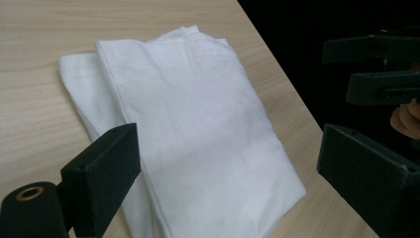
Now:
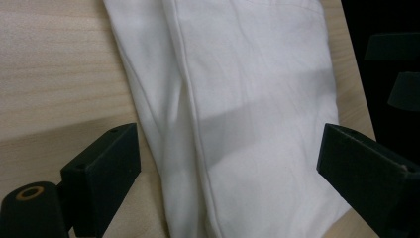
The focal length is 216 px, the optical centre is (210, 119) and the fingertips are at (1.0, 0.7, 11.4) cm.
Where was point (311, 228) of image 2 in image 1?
[262, 218]
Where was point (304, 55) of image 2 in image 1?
[225, 86]
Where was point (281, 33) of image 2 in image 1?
[201, 75]
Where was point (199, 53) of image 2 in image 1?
[132, 102]
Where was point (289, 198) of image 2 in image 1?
[233, 195]
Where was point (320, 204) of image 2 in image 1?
[267, 198]
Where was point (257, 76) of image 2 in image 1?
[186, 110]
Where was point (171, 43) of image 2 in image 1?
[113, 100]
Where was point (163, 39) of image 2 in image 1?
[108, 99]
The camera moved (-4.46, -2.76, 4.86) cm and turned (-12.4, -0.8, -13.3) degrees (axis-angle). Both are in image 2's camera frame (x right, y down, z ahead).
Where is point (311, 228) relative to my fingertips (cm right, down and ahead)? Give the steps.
Match in image 1: (262, 218)
Lens distortion: small
Corrected for the turn = (262, 218) rotated by (12.4, 0.8, 13.3) degrees = (244, 175)
Parallax in x = 244 − 311 = -67 px
Pixels from centre = 244 − 210 = 34 px
Depth = (focal length × move right − pixels from centre × move ahead) / parallax = (216 × (-4.46) − 34 × 4.86) / (-67) = (-963.36 − 165.24) / (-67) = -1128.6 / (-67) = 16.8 cm
Right of the camera ≈ 8.0 cm
Down from the camera ≈ 8.6 cm
Offset = (right, down, depth) − fingertips = (8.0, 8.6, 16.8) − (1.0, 0.7, 11.4) = (7.0, 7.9, 5.4) cm
Is that point where the fingertips would close? no
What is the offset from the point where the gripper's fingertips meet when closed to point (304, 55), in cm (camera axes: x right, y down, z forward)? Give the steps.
Match in image 1: (225, 86)
Lens distortion: small
Corrected for the turn = (225, 86) rotated by (12.4, 0.8, 13.3) degrees = (242, 41)
Parallax in x = 242 − 304 = -62 px
Pixels from centre = 242 − 210 = 32 px
Depth = (focal length × move right − pixels from centre × move ahead) / parallax = (216 × (-4.46) − 32 × 4.86) / (-62) = (-963.36 − 155.52) / (-62) = -1118.88 / (-62) = 18.0 cm
Right of the camera = (x − centre x) × depth / focal length = (304 − 210) × 18.0 / 216 = 7.8 cm
Down from the camera = (y − centre y) × depth / focal length = (55 − 119) × 18.0 / 216 = -5.3 cm
Offset = (right, down, depth) − fingertips = (7.8, -5.3, 18.0) − (1.0, 0.7, 11.4) = (6.8, -6.0, 6.6) cm
Is that point where the fingertips would close? no
